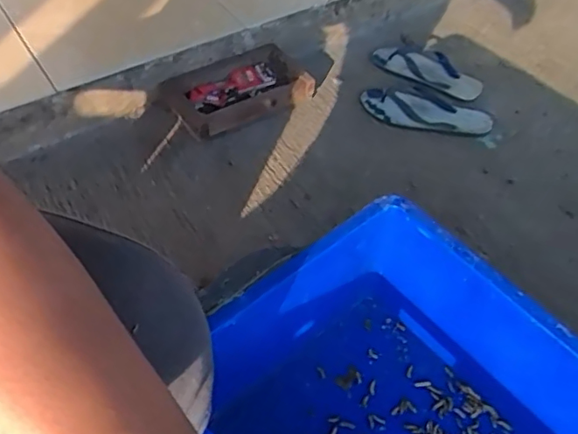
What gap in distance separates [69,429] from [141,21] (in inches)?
50.55

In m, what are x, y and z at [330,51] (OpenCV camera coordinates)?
(0.098, -0.387, 1.352)

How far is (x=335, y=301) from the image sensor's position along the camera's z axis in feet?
2.336

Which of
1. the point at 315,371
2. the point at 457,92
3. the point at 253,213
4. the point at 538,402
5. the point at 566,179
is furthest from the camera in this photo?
the point at 457,92

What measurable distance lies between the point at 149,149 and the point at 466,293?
0.711 metres

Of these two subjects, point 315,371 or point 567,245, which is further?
point 567,245

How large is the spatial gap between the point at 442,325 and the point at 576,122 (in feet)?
2.599

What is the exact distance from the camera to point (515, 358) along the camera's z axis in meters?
0.630

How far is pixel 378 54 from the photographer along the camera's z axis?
135.6 cm

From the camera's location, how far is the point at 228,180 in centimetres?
110.1

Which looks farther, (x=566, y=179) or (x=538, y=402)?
(x=566, y=179)

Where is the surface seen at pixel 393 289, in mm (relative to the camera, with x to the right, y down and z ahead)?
(131, 90, 734)

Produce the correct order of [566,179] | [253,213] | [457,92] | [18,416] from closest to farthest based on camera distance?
1. [18,416]
2. [253,213]
3. [566,179]
4. [457,92]

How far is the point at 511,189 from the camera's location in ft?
3.716

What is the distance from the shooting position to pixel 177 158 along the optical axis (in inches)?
44.18

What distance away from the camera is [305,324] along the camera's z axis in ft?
2.258

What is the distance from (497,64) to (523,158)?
1.034 ft

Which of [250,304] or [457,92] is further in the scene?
[457,92]

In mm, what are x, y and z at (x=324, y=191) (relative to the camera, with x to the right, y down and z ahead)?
(68, -49, 1104)

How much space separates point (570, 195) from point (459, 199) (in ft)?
0.713

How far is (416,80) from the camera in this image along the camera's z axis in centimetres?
128.4

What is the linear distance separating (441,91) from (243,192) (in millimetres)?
518

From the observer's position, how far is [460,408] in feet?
2.283
